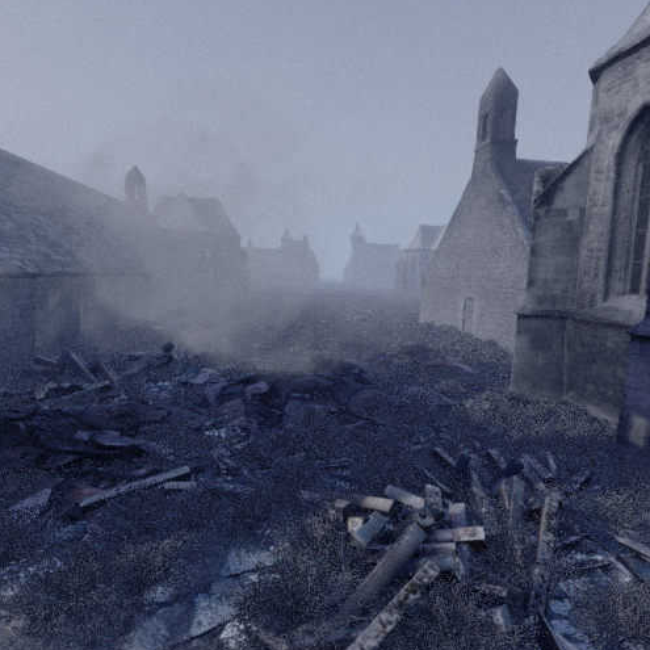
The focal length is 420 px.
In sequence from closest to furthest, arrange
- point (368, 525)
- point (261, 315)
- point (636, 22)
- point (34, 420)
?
1. point (368, 525)
2. point (34, 420)
3. point (636, 22)
4. point (261, 315)

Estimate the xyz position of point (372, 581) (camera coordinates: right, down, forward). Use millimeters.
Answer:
(429, 2322, 3697)

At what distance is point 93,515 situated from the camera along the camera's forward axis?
203 inches

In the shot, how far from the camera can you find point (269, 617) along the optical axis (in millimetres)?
3334

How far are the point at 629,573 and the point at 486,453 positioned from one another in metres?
2.27

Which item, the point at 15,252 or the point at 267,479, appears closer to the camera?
the point at 267,479

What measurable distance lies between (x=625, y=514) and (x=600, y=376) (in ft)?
14.7

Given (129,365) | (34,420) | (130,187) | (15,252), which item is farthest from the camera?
(130,187)

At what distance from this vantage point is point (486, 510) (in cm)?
492

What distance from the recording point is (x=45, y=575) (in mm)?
3768

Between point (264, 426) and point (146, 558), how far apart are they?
429 cm

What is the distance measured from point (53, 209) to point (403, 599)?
81.0 feet

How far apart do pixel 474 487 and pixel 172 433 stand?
5.07m

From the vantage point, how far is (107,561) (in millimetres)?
3934

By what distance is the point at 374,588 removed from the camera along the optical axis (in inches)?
144

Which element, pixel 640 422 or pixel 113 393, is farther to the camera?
pixel 113 393

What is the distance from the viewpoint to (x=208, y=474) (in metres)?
6.28

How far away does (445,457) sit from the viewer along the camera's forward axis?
625 cm

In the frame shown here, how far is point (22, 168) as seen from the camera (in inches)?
951

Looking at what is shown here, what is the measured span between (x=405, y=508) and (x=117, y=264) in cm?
2151

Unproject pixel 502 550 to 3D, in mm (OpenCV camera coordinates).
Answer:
(1777, 2269, 4075)

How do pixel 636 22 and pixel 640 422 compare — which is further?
pixel 636 22

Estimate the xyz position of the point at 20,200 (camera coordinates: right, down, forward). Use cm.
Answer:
(-1330, -540, 1894)
